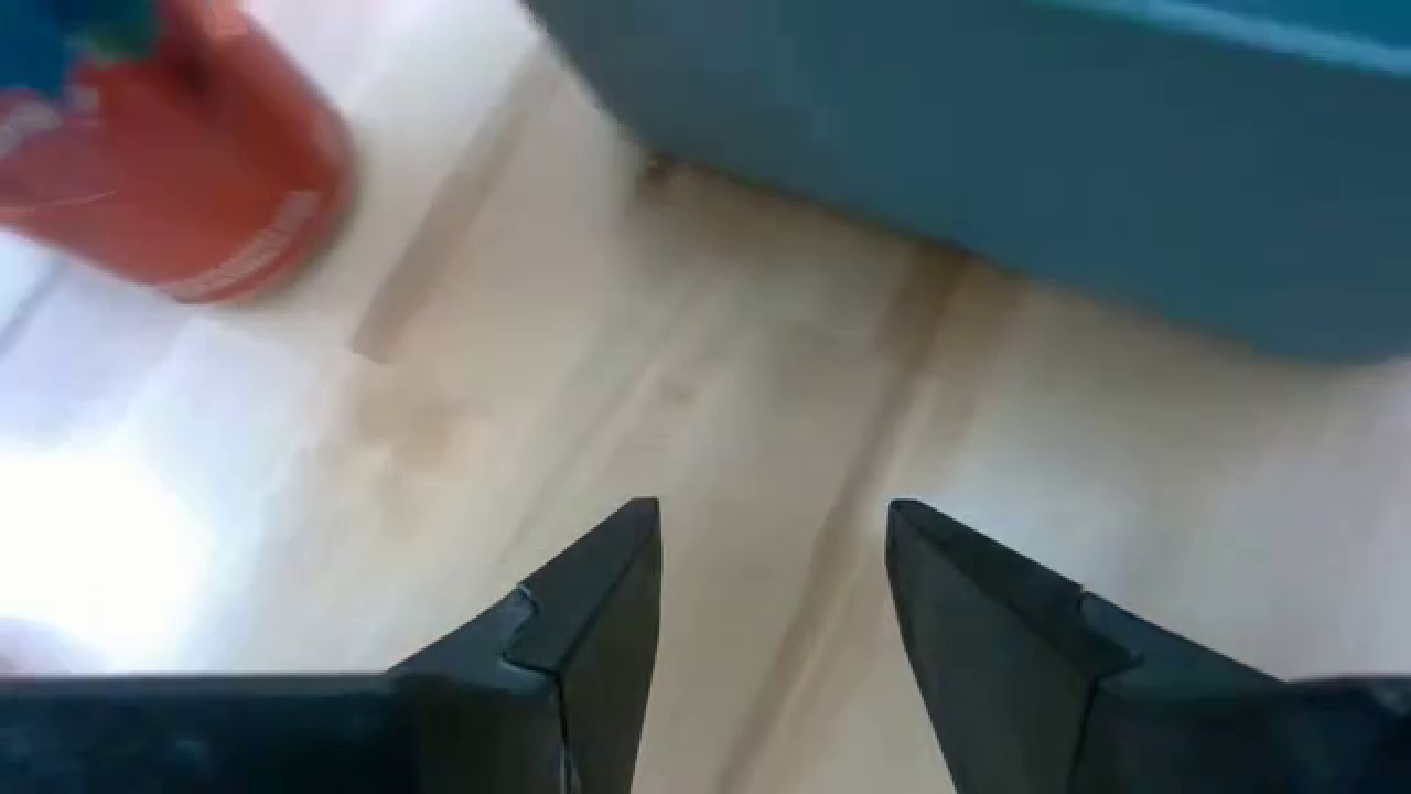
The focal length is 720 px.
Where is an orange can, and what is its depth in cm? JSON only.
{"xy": [179, 173], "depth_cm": 13.4}
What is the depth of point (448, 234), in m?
0.170
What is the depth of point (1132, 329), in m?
0.137
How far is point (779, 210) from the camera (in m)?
0.156
